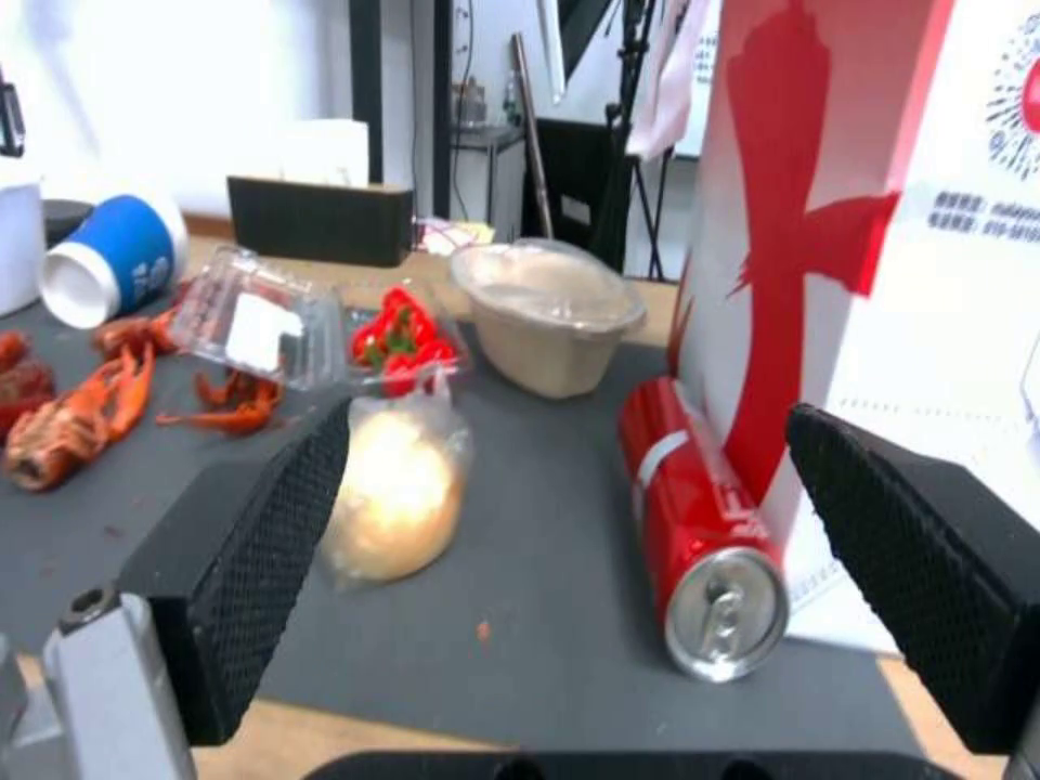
Could you tell me the width of the red soda can in millimetres?
55 mm

Compute the depth of the blue-and-white paper cup in camera coordinates. Report lengths in millimetres.
492 mm

depth of the red soda can
Report lengths in millimetres.
221 mm

